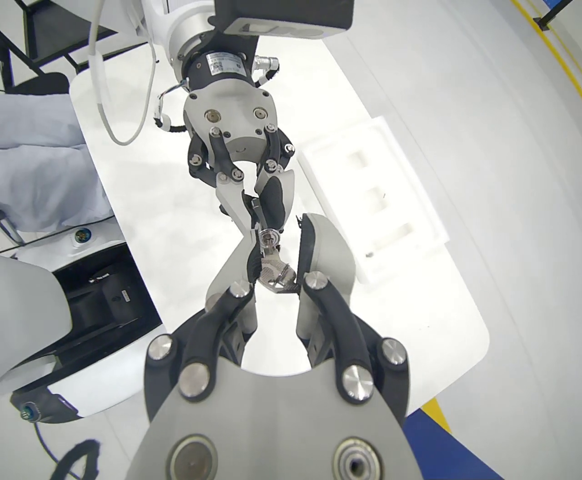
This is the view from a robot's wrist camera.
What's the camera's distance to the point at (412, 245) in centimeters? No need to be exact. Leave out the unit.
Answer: 44
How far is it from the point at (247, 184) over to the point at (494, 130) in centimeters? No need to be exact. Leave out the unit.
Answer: 168
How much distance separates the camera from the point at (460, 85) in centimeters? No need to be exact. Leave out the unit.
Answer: 126
